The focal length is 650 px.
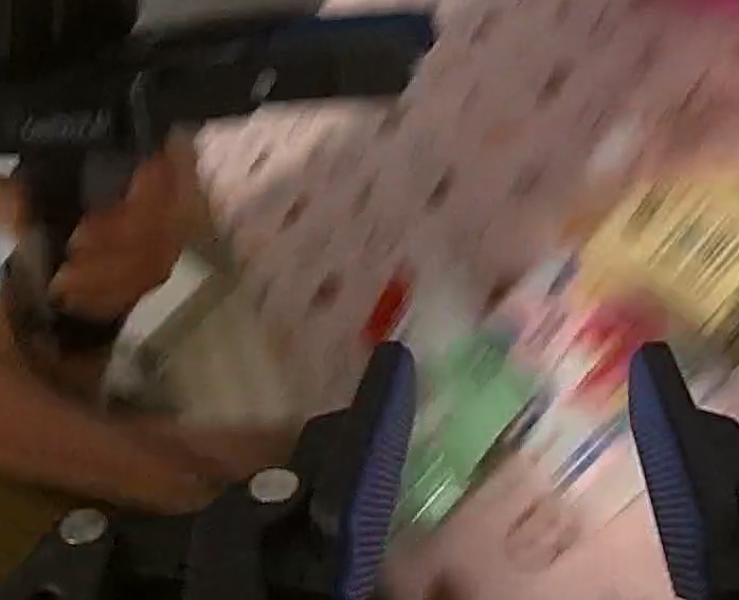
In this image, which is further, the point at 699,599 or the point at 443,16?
the point at 443,16

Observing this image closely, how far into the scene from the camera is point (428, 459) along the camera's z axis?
7.76 inches

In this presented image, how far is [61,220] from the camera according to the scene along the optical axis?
216mm

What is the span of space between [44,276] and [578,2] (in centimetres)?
28.1

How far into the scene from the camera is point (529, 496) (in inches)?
7.45

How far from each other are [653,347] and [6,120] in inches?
6.74

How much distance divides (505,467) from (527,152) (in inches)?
5.28

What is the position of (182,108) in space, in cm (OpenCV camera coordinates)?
(-5.0, -4.7, 15.8)

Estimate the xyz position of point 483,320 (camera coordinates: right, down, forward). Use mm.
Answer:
(35, 6, 200)

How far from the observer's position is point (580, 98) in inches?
10.25

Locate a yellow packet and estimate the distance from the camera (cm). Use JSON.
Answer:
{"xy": [703, 231], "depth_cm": 16.7}

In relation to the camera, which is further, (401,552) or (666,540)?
(401,552)

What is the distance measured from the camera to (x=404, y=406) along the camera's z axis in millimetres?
113

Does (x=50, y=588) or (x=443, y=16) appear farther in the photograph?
(x=443, y=16)

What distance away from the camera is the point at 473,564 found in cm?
18.9

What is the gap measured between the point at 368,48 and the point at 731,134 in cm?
13.8

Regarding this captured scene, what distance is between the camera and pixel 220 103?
16.3cm

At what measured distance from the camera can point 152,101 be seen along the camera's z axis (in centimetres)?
15.2
